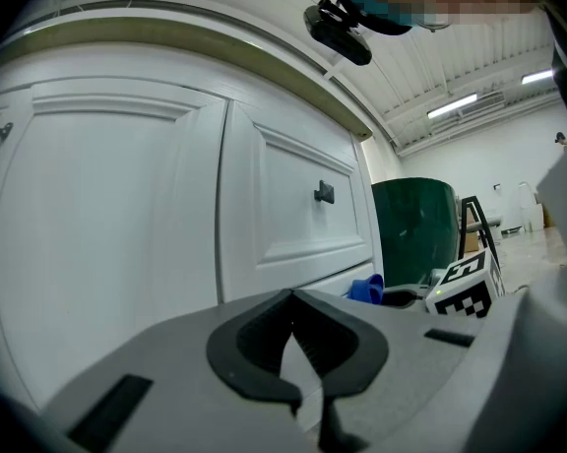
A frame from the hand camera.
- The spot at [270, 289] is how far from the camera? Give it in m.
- Depth: 0.144m.
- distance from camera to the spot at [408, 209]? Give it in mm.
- It's roughly 494mm from the lens.
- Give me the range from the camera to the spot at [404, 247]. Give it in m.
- Approximately 0.505m.
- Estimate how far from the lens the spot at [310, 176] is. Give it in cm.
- The camera is 21.2cm from the spot at [310, 176].
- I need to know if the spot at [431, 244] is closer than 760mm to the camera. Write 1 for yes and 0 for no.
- 1
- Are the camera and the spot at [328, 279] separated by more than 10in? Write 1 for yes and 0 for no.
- 0
